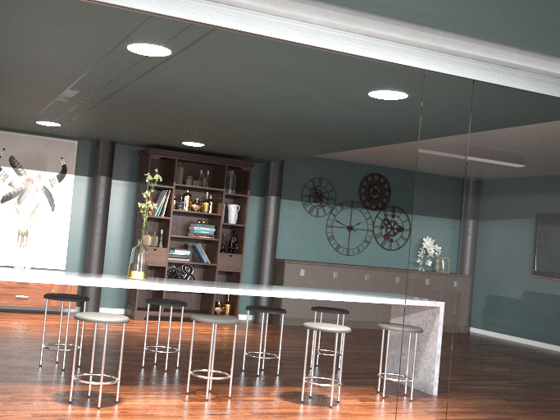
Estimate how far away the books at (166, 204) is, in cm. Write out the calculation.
Edge pixels: (169, 190), (163, 216)
Real size ≈ 31.2 cm
Apparent size = √((169 − 163)² + (216 − 190)²) = 27 px
Focal length ≈ 730 px
Depth = focal length × real size ÷ apparent size = 730 × 31.2 ÷ 27 = 843.6 cm
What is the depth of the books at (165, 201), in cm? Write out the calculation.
Edge pixels: (169, 190), (163, 216)
Real size ≈ 31.6 cm
Apparent size = √((169 − 163)² + (216 − 190)²) = 27 px
Depth = focal length × real size ÷ apparent size = 730 × 31.6 ÷ 27 = 854.4 cm
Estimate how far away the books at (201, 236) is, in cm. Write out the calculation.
Edge pixels: (187, 235), (214, 237)
Real size ≈ 32.9 cm
Apparent size = √((214 − 187)² + (237 − 235)²) = 27 px
Depth = focal length × real size ÷ apparent size = 730 × 32.9 ÷ 27 = 889.5 cm
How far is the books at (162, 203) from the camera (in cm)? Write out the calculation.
Edge pixels: (164, 190), (159, 216)
Real size ≈ 31.7 cm
Apparent size = √((164 − 159)² + (216 − 190)²) = 26 px
Depth = focal length × real size ÷ apparent size = 730 × 31.7 ÷ 26 = 890.0 cm
